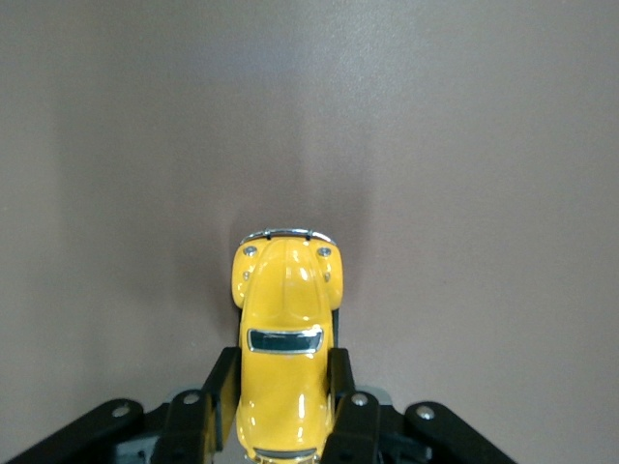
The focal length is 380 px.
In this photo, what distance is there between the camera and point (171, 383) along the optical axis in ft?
0.57

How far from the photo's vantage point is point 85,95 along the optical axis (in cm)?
15.7

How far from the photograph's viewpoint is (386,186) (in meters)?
0.17

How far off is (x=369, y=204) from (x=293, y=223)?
3.6 cm

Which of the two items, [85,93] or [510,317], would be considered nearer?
[85,93]

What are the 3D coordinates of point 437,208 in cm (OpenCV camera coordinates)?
(5.8, -1.2, 17.4)

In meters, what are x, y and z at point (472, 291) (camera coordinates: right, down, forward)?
(0.077, 0.028, 0.179)

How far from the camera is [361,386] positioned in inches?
6.92

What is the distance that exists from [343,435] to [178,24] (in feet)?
0.55

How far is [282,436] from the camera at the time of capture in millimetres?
138

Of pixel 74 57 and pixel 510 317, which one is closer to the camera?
pixel 74 57

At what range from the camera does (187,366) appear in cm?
17.3

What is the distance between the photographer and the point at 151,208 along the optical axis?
0.16 m

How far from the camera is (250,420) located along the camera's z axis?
0.14 meters

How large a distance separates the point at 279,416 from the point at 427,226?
0.339 ft

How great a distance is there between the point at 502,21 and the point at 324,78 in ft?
0.28

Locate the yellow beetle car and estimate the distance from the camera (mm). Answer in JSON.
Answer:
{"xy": [283, 338], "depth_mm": 139}
